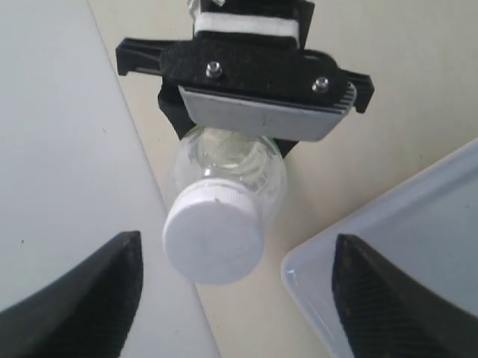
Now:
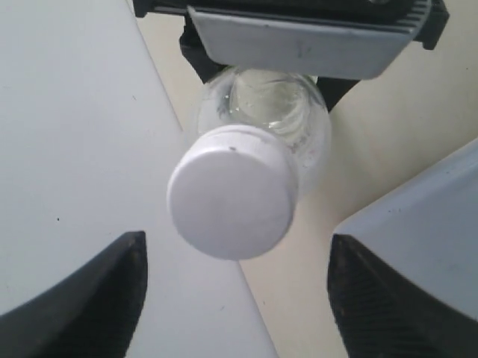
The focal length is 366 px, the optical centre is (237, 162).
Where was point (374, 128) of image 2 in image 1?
[319, 169]
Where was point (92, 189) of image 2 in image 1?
[58, 213]
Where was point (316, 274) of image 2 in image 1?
[267, 299]
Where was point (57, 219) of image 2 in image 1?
[22, 241]
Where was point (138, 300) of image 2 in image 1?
on the gripper
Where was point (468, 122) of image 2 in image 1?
[393, 169]
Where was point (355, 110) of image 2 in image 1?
[304, 152]
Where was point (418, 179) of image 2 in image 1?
[354, 214]
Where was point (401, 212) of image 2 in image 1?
hidden
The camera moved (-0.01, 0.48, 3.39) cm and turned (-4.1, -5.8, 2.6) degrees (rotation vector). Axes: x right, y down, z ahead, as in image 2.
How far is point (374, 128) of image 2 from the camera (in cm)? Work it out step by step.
Same point in image 1: (319, 169)
Lens distortion: small
With the camera's turn undone = (319, 169) rotated by (4.1, 5.8, -2.6) degrees = (359, 138)
Parallax in x = 359 - 374 = -15 px
Pixels from centre = 359 - 237 = 122 px
Depth = (focal length * move right - pixels from centre * move ahead) / parallax = (366 * (-0.01) - 122 * 3.39) / (-15) = (-3.66 - 413.58) / (-15) = -417.24 / (-15) = 27.8 cm
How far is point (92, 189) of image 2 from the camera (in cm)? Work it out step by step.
Same point in image 1: (58, 213)
Lens distortion: small
With the camera's turn undone = (58, 213) rotated by (4.1, 5.8, -2.6) degrees = (105, 192)
Parallax in x = 105 - 92 = 13 px
Pixels from centre = 105 - 237 = -132 px
Depth = (focal length * move right - pixels from centre * move ahead) / parallax = (366 * (-0.01) - (-132) * 3.39) / 13 = (-3.66 - (-447.48)) / 13 = 443.82 / 13 = 34.1 cm
